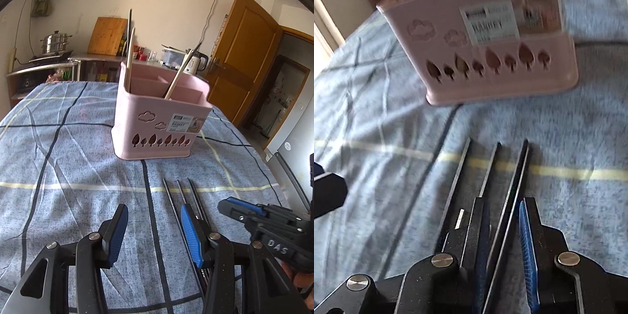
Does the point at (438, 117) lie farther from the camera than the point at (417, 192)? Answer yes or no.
yes
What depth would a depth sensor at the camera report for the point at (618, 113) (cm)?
The picture puts the point at (618, 113) at a depth of 18.2cm.
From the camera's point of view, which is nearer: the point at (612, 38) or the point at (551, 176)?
Between the point at (612, 38) and the point at (551, 176), the one that comes first in depth is the point at (551, 176).
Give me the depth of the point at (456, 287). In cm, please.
Looking through the camera, the point at (456, 287) is about 7.4cm away.
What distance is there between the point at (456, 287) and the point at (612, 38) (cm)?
The segment joining the point at (456, 287) and the point at (612, 38) has a length of 27.0cm.
